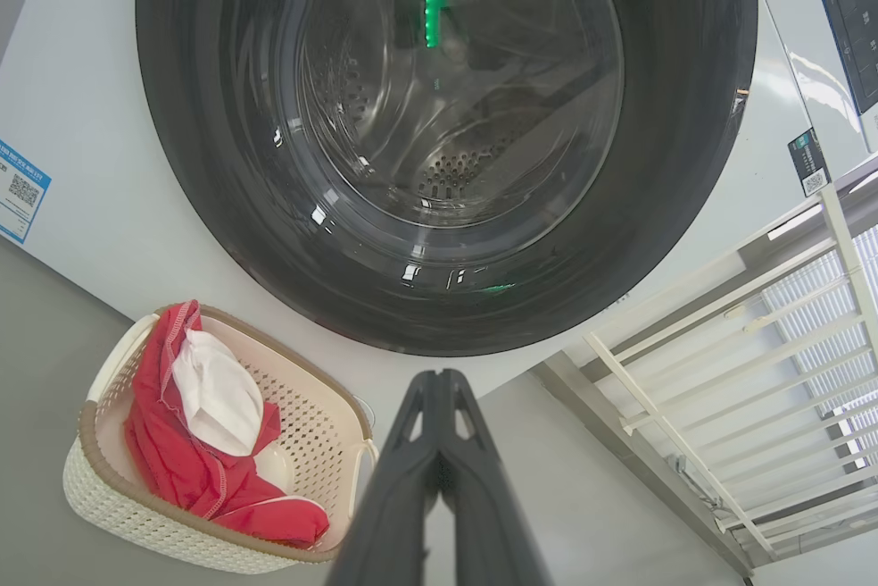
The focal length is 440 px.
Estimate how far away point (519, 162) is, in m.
0.427
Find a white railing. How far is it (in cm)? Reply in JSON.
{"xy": [759, 376], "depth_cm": 161.1}
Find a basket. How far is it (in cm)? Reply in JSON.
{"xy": [126, 517], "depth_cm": 35.6}
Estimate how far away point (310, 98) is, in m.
0.416
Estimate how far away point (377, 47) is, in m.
0.399
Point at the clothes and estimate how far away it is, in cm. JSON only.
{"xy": [198, 447], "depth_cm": 43.1}
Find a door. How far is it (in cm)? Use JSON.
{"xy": [670, 196], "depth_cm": 37.9}
